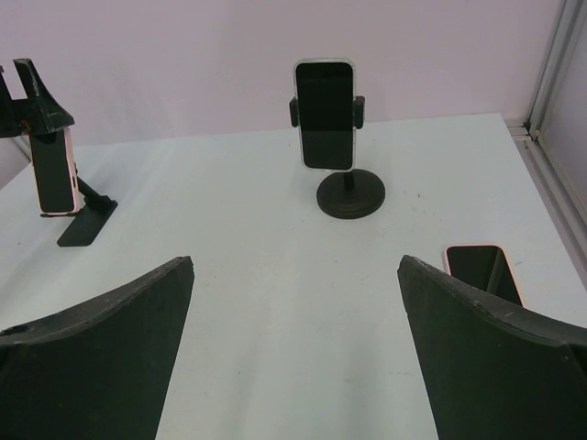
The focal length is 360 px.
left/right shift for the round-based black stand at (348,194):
right: 0.083m
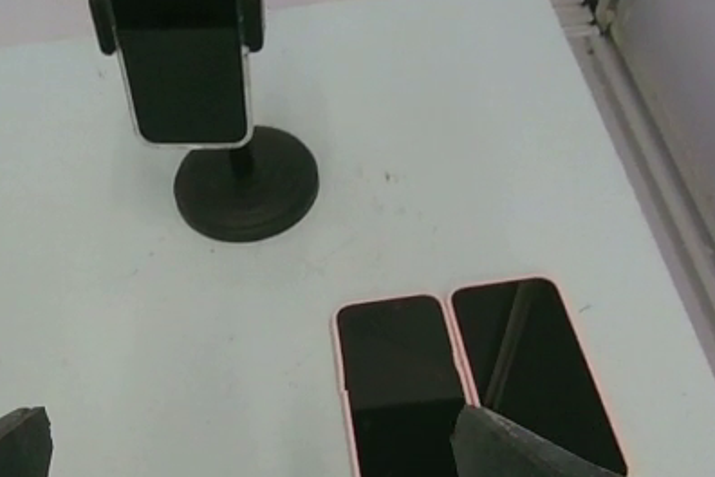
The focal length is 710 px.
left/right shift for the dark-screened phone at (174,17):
left: 0.042m
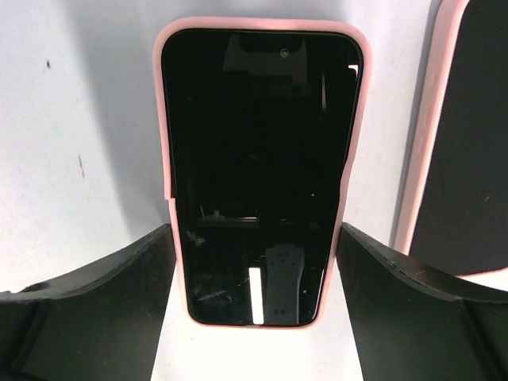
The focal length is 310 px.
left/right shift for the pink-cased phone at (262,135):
right: 0.003m
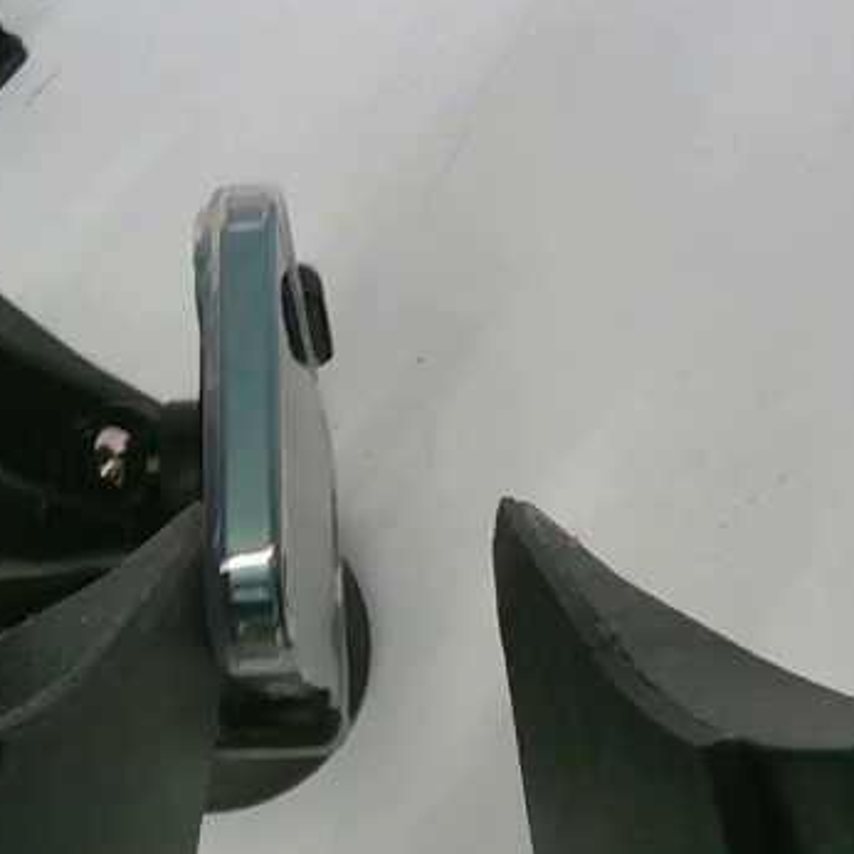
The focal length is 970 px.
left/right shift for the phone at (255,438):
left: 0.013m
